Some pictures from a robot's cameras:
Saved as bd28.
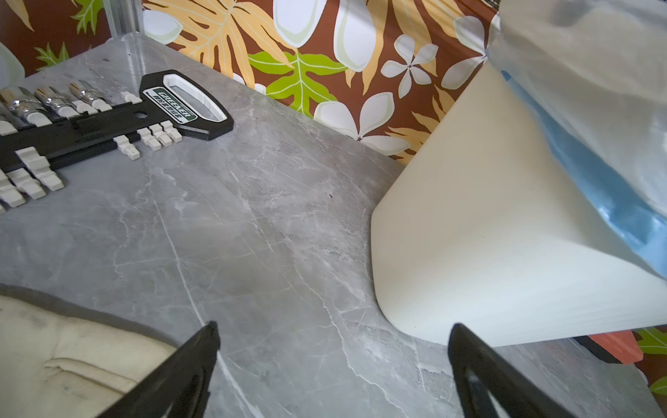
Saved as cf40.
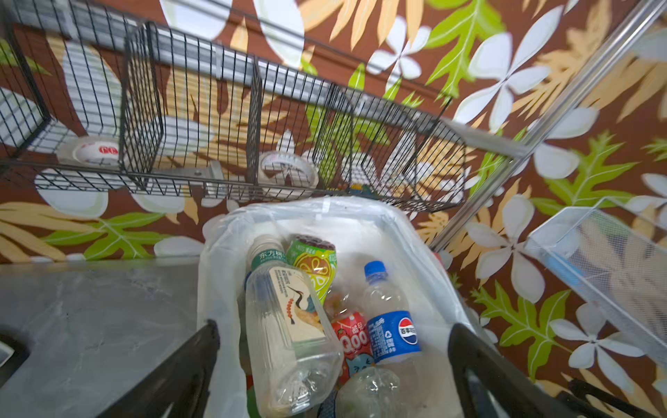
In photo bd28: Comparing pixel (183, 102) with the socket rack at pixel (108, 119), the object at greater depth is pixel (183, 102).
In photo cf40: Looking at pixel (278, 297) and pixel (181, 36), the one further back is pixel (181, 36).
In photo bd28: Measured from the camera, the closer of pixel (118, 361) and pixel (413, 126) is pixel (118, 361).
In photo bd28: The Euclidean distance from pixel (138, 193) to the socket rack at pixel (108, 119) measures 9.7 centimeters.
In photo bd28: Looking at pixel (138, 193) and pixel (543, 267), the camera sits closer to pixel (543, 267).
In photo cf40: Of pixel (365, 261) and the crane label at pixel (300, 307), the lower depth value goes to the crane label at pixel (300, 307).
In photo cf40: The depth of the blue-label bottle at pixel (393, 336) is 26.2 centimeters.
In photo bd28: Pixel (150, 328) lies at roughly 20.1 centimeters from the camera.
